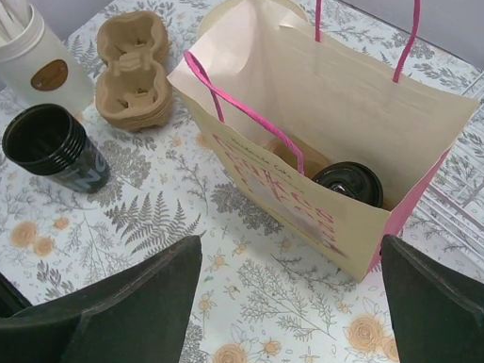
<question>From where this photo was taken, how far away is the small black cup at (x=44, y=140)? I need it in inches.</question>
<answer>19.7 inches</answer>
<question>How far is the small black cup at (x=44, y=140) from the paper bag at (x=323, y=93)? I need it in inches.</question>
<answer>15.5 inches</answer>
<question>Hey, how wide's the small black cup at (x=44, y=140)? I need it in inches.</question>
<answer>3.1 inches</answer>
